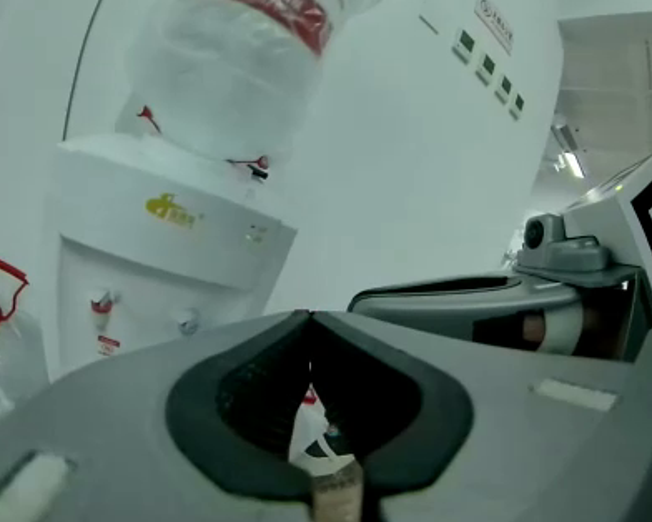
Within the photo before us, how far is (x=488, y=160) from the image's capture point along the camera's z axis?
0.78m

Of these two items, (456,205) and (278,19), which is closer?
(278,19)

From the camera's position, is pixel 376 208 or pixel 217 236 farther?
pixel 376 208

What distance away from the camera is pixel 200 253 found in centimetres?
26.3

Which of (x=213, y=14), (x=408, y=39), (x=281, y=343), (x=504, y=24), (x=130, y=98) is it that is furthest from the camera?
(x=504, y=24)

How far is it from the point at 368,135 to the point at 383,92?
0.12 m

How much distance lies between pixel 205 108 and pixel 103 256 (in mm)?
214

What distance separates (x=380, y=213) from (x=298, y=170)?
10.48 inches

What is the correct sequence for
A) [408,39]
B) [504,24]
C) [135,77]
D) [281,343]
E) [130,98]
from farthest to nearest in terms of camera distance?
1. [504,24]
2. [408,39]
3. [130,98]
4. [135,77]
5. [281,343]

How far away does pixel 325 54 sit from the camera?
0.28 metres

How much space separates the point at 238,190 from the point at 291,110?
5.26 inches

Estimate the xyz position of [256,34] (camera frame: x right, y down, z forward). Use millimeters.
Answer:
(-72, -239, 190)

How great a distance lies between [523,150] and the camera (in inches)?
33.76

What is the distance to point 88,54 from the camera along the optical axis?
0.768 ft

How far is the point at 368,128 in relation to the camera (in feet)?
1.79

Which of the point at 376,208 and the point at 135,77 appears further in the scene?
the point at 376,208

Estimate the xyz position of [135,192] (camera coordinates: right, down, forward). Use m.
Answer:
(-0.190, -0.059, 0.204)

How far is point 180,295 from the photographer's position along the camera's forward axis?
309 millimetres

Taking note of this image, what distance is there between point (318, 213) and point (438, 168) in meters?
0.40

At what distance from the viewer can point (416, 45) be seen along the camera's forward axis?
484 millimetres

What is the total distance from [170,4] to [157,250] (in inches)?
11.98

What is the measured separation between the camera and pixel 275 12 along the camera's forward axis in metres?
0.18

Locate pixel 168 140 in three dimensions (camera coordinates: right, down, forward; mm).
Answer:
(-202, -145, 258)
